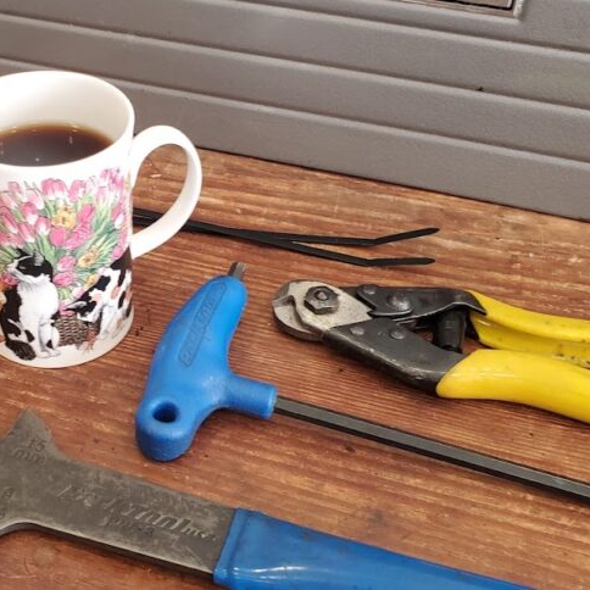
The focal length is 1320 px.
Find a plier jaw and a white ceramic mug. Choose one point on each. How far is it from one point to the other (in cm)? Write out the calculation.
Plier jaw: pixel (380, 326), depth ≈ 47.3 cm
White ceramic mug: pixel (56, 216), depth ≈ 43.2 cm
Difference in the image plane ≈ 12.0 cm
Depth difference = 47.3 - 43.2 = 4.1 cm
Distance = √(difference in the image plane² + depth difference²) = √(12.0² + 4.1²) = 12.7 cm
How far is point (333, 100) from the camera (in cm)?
55.1
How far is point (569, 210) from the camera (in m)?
0.543
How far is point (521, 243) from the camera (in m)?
0.533
